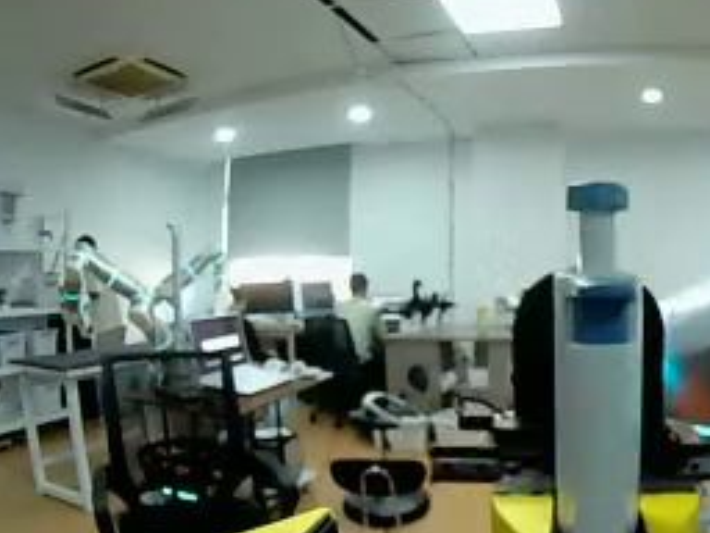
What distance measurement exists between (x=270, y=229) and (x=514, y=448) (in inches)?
243.97

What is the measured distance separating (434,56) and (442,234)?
2008 mm

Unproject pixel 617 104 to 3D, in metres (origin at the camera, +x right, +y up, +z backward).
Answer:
(2.007, 1.332, -4.223)

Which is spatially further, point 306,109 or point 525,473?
point 306,109

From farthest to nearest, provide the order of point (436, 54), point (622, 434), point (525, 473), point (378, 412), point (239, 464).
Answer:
point (436, 54) > point (378, 412) > point (239, 464) > point (525, 473) > point (622, 434)

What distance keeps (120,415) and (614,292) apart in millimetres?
1761

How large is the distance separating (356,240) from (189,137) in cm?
195.4

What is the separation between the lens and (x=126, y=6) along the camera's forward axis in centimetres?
288.1

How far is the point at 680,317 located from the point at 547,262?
4773 mm

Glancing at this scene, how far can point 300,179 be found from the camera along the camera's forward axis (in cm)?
619.1

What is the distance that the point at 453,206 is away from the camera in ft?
17.57

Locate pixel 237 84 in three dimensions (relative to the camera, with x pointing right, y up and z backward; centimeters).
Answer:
(-97.2, 136.7, -435.4)

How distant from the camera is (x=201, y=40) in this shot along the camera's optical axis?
3.44 meters

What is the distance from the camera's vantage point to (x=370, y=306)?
4.71 meters

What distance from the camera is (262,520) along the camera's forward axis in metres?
1.60

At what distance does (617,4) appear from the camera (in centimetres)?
279.3

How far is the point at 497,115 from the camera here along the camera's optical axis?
479.6 centimetres

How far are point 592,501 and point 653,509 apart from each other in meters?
0.03

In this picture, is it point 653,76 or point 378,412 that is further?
point 653,76

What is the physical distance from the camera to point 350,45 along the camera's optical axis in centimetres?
363.8

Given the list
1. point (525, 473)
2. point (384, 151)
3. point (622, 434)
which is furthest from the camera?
point (384, 151)

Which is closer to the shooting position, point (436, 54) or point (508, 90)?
point (436, 54)

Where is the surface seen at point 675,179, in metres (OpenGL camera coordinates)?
(2.765, 0.816, -4.588)
